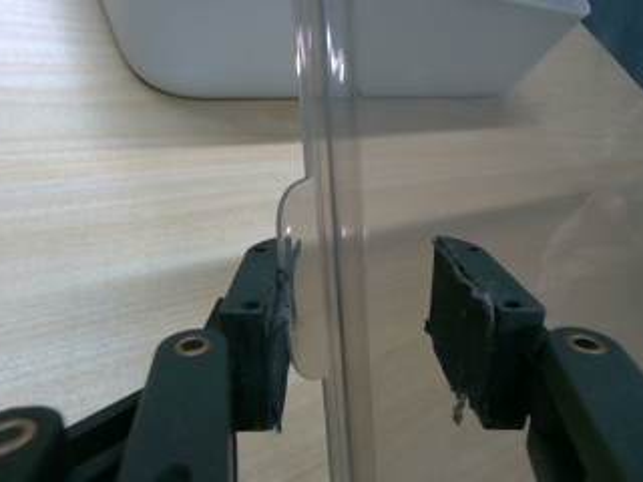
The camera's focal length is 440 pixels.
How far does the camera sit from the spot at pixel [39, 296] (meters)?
0.142 meters.
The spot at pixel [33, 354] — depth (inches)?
5.2 inches.
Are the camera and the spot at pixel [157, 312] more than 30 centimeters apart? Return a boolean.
False
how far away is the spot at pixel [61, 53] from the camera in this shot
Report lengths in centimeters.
19.9 centimeters.
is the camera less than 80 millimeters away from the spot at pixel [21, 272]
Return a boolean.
False
